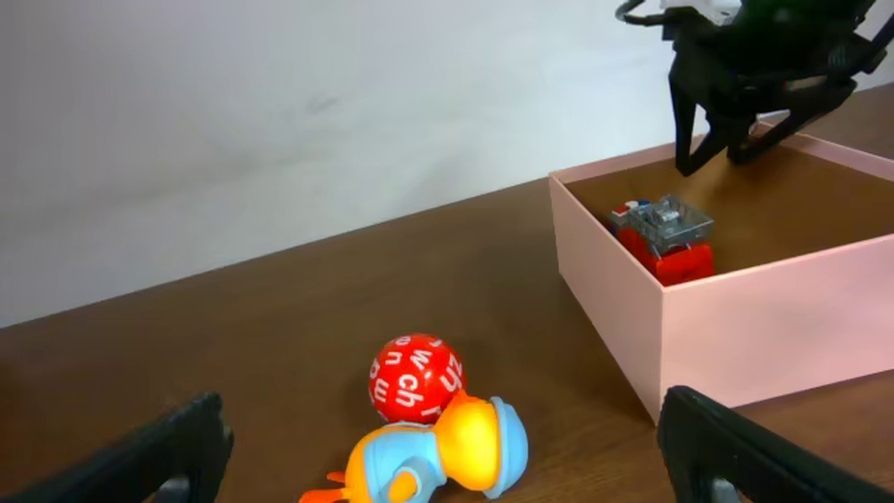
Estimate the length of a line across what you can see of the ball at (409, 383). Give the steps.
Physical size ≈ 6.0 cm
Endpoints: (383, 415), (443, 343)
Apparent size = √((443 - 383)² + (415 - 343)²) = 94 px
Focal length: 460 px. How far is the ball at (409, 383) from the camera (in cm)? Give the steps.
Distance from the camera = focal length × physical size / apparent size = 460 × 6.0 / 94 = 29.4 cm
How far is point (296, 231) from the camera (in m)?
0.628
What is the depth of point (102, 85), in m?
0.512
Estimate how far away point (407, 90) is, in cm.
57.0
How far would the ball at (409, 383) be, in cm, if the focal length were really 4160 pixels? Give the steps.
Distance from the camera = focal length × physical size / apparent size = 4160 × 6.0 / 94 = 265.5 cm
